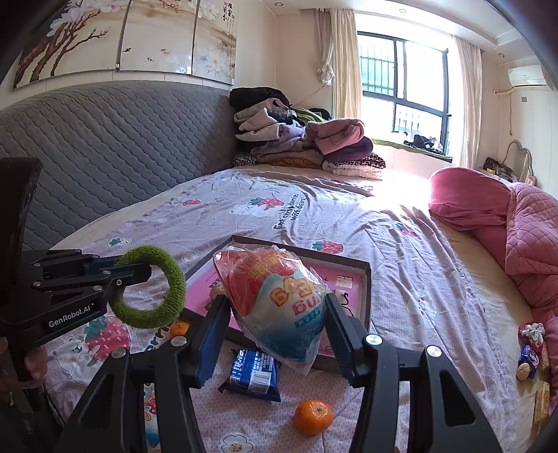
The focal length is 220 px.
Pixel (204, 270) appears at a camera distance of 40.1 cm.
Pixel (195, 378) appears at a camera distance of 6.2 cm.
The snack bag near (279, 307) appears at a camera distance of 9.7 cm.
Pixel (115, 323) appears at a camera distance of 26.1 cm.
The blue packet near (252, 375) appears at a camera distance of 20.5 cm.
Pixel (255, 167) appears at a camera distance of 126.6 cm.
